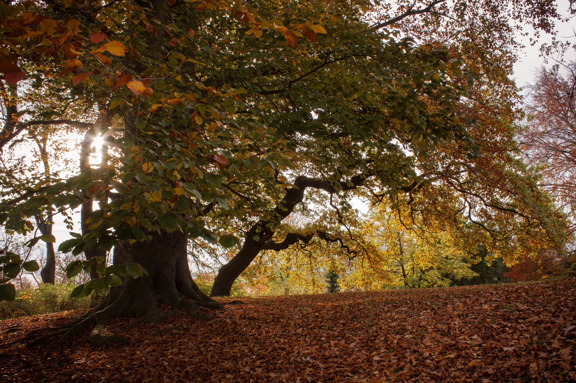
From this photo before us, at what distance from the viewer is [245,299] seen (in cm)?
965

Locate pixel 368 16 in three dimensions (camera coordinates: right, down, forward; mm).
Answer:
(2465, -5382, 8695)

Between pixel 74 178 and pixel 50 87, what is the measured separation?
6055 millimetres

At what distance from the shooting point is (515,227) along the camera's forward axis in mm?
9898

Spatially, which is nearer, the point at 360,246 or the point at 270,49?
the point at 270,49

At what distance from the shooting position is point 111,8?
6.01 m

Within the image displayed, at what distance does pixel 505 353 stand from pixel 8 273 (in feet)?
14.2

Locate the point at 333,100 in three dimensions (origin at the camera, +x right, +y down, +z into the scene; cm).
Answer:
(63, -127, 395)

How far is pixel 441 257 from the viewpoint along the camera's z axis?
23.4m

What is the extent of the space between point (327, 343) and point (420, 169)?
640 centimetres

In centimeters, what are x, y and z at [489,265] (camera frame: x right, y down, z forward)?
(1347, 497, 1894)

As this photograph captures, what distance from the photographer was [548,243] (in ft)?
31.2

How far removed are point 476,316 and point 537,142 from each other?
14.2 m

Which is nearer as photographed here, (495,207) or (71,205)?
(71,205)

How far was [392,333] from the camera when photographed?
438 centimetres

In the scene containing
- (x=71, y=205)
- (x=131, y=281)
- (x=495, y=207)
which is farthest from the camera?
(x=495, y=207)

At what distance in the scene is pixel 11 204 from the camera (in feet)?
6.23

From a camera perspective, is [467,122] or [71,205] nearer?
[71,205]

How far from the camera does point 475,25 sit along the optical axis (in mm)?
7703

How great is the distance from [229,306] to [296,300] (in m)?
2.18

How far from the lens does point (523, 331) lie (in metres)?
3.49

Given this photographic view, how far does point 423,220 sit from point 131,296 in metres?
9.67

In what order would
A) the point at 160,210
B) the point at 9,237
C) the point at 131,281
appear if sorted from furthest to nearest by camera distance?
the point at 131,281, the point at 9,237, the point at 160,210
